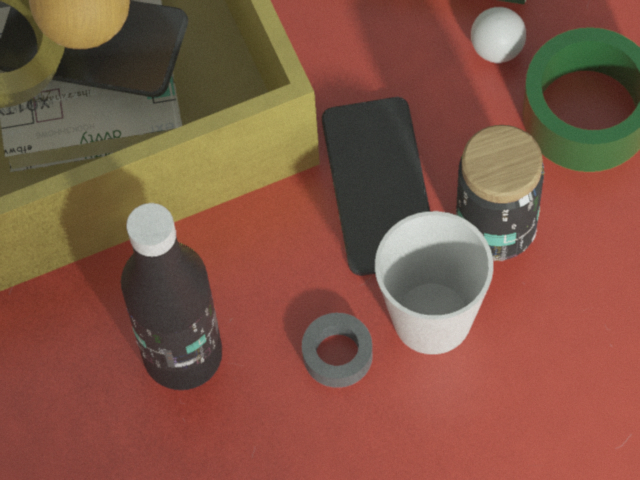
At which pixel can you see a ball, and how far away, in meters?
(498, 34), 1.693 meters

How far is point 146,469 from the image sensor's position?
1603mm

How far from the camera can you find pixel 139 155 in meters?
1.572

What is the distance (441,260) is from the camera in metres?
1.620

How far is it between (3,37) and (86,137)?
0.106 metres

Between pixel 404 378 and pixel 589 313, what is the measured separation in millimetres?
147

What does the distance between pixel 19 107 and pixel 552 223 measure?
1.367ft

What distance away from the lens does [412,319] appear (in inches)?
60.93

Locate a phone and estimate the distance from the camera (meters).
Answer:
(373, 173), 1.684 meters

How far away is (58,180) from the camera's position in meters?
1.566

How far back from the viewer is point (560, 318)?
5.380 feet

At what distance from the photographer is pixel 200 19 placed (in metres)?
1.750

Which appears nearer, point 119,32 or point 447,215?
point 447,215

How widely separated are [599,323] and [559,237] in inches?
2.95

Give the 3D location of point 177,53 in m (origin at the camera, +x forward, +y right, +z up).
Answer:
(1.659, -0.107, 0.140)

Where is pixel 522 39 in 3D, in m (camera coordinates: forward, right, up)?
(1.703, 0.156, 0.155)

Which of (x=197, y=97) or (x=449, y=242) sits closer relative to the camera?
(x=449, y=242)

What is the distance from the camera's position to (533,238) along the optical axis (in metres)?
1.658
